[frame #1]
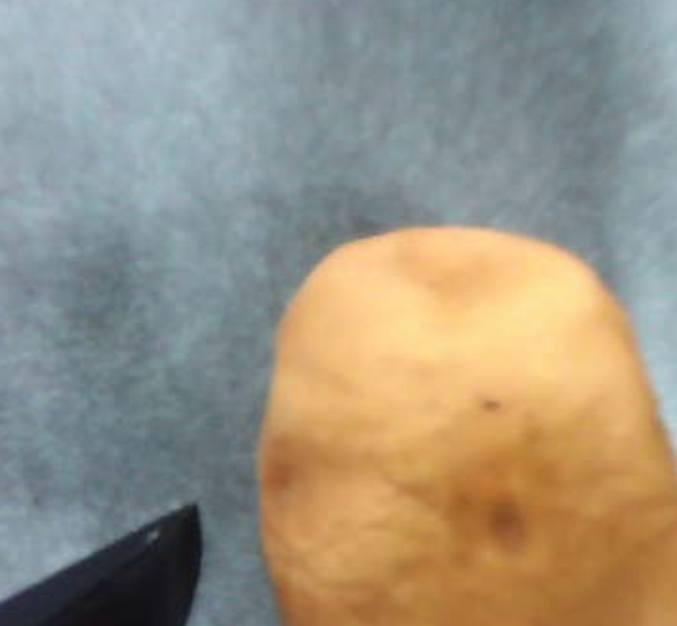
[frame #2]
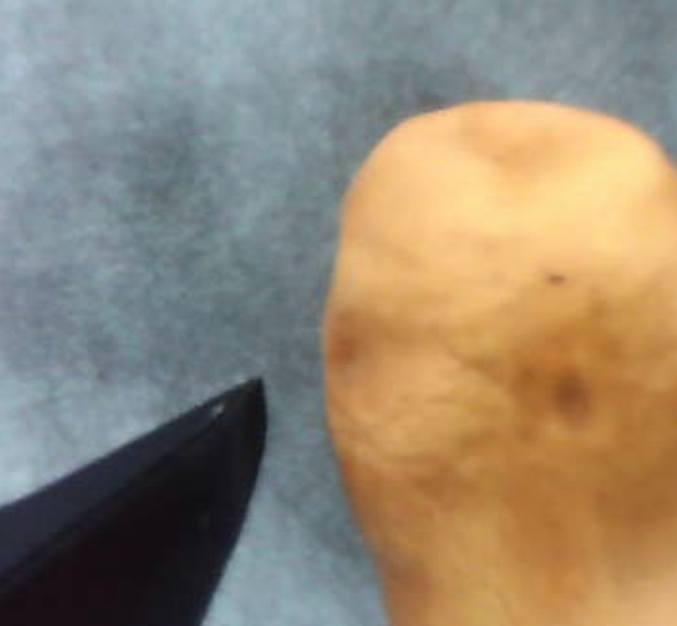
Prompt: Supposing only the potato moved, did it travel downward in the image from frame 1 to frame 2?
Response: No

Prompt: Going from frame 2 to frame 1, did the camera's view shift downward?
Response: No

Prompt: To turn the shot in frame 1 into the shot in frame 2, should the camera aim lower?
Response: Yes

